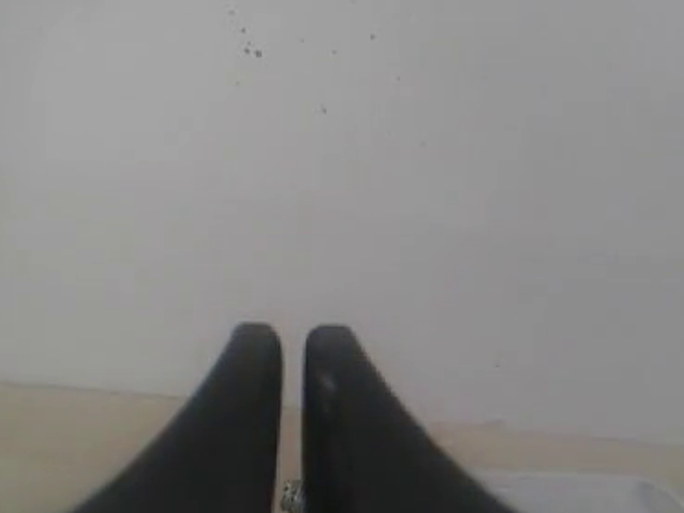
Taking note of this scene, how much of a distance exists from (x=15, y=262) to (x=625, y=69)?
1.763 ft

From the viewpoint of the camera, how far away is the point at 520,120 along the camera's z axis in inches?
30.40

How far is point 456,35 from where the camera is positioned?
0.736m

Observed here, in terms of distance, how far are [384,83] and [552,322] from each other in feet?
0.917

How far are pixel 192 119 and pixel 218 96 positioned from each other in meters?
0.028

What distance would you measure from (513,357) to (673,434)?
0.194 m

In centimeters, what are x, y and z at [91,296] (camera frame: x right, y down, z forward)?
(-21.5, 3.4, 77.5)

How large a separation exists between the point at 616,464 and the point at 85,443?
48.2 centimetres

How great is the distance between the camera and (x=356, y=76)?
73.6 cm

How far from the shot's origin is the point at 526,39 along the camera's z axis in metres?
0.745

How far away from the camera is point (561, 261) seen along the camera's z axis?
83.0 centimetres

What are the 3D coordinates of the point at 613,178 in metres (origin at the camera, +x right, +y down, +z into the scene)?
(0.237, -0.069, 0.805)

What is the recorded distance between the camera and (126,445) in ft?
2.460

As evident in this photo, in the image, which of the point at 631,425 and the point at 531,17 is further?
the point at 631,425

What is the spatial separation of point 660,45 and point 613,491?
0.388 meters

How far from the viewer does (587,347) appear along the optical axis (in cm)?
87.1

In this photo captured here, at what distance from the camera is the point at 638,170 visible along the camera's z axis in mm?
806

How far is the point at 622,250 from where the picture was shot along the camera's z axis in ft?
2.736

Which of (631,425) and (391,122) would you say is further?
(631,425)

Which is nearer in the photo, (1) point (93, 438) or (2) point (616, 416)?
(1) point (93, 438)

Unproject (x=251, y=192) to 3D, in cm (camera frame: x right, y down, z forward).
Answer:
(-7.6, -5.4, 76.1)
